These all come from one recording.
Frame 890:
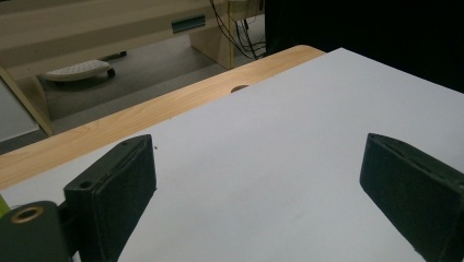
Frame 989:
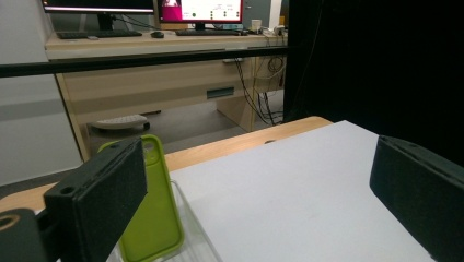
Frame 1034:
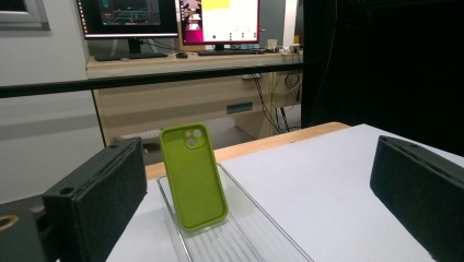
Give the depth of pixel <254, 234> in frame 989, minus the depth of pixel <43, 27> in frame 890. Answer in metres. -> -0.681
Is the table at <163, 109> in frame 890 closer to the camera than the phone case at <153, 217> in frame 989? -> no
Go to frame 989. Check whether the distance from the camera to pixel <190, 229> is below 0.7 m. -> yes
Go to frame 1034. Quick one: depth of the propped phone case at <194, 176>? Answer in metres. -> 0.360
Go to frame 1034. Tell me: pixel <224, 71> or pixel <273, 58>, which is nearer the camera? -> pixel <224, 71>
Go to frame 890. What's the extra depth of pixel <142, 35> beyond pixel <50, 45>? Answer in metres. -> 0.212
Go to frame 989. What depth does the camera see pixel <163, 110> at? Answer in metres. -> 2.314
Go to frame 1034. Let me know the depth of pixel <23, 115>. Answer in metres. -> 1.173
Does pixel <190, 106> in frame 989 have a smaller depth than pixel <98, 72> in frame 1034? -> no
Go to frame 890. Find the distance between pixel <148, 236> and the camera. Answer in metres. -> 0.223
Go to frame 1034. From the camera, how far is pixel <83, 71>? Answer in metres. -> 1.211
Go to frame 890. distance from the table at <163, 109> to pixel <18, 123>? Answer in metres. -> 1.174
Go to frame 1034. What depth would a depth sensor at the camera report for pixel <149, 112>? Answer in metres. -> 1.487
